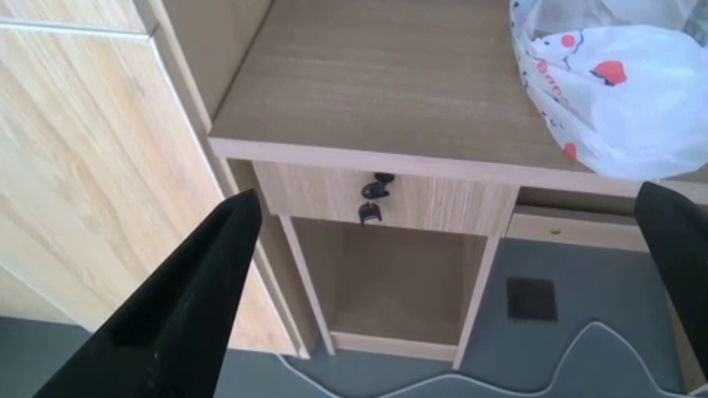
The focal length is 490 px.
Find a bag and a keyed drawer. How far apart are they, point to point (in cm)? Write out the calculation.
Bag: at (641, 96), depth: about 39.3 cm
Keyed drawer: at (432, 204), depth: about 54.9 cm
Offset in the image plane: about 17.9 cm
Depth offset = 54.9 - 39.3 = 15.6 cm
Straight-line distance = sqrt(offset in the image plane^2 + depth offset^2) = sqrt(17.9^2 + 15.6^2) = 23.7 cm
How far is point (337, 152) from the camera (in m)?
0.477
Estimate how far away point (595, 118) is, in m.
0.419
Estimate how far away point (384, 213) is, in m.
0.569
